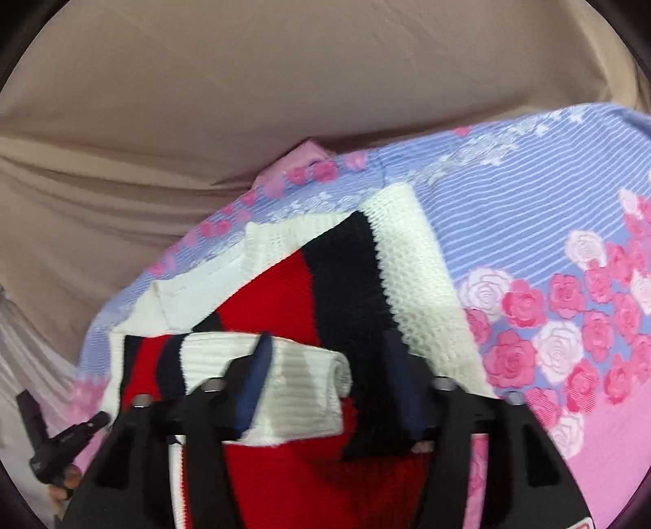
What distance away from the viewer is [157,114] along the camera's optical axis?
0.209 m

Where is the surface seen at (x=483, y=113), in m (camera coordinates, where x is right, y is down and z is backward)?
(0.200, -0.203, -0.224)

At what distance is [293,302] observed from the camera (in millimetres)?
167

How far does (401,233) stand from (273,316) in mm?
100

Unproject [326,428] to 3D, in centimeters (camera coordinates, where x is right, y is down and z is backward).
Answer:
(0.0, 7.7, -10.9)

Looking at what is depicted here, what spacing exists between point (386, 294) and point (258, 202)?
9.31 inches

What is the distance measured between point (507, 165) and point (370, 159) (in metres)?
0.146

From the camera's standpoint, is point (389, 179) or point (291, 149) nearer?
point (389, 179)

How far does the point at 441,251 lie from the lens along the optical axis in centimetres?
15.2

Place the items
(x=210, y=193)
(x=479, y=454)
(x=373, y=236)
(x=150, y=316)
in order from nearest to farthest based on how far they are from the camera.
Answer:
(x=479, y=454) < (x=373, y=236) < (x=150, y=316) < (x=210, y=193)

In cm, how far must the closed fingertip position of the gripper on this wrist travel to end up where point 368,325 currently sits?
2.4

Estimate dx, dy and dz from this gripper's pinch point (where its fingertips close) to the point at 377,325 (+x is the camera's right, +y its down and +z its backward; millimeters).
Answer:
(26, -9, -2)

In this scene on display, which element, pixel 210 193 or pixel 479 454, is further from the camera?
pixel 210 193

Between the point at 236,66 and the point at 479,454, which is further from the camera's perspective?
the point at 236,66

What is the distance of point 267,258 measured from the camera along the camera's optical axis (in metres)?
0.218

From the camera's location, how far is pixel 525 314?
0.106 meters

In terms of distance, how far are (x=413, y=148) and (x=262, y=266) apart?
0.632 feet

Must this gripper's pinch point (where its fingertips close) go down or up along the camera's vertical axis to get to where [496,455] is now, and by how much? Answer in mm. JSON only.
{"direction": "down", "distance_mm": 18}

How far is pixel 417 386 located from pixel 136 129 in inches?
15.25

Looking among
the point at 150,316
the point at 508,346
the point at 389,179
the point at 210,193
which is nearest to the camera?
the point at 508,346

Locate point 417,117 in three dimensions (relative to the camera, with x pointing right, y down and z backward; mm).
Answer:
(110, -190, -249)

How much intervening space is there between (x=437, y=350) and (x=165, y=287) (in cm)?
31.4

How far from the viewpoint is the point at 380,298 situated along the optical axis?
13.8cm

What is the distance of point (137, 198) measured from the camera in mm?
336

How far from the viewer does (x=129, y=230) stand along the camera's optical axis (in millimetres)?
394

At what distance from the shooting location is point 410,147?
23.2 centimetres

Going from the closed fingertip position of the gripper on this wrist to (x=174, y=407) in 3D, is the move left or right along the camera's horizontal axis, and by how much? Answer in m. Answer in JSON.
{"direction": "left", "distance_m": 0.054}
